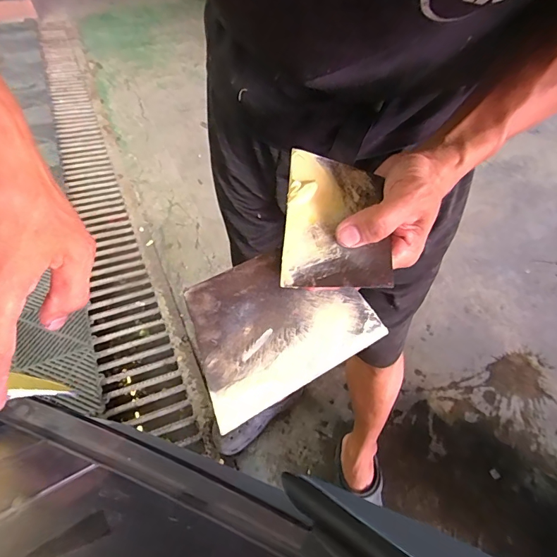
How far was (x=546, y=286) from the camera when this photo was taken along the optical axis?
1492 millimetres

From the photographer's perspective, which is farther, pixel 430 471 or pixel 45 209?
pixel 430 471

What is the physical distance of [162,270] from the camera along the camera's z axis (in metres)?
1.421

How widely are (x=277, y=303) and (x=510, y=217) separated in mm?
1705

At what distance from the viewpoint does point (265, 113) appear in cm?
48.0

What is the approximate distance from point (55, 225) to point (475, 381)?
1172 millimetres

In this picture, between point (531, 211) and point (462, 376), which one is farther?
point (531, 211)

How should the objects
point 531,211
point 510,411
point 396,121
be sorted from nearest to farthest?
1. point 396,121
2. point 510,411
3. point 531,211

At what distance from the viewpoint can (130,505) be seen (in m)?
0.269

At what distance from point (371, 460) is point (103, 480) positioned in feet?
2.405

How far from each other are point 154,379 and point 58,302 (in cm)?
92.8

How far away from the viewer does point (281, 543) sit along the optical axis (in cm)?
26.0

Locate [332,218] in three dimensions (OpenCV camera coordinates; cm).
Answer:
(4.2, -4.7, 31.5)

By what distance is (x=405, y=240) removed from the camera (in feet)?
1.028

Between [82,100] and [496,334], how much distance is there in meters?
2.315

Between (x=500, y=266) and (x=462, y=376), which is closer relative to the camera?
(x=462, y=376)

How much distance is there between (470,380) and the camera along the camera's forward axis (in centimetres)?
114.3

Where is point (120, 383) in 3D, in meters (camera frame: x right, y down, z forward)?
(-0.442, 0.296, 1.133)

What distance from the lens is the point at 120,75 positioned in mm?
2474

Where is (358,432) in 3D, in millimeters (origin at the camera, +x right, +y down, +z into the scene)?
(165, 317, 830)

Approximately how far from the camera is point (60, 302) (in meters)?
0.271

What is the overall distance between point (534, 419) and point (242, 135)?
41.72 inches

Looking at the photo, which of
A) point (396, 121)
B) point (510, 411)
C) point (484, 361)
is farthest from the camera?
point (484, 361)
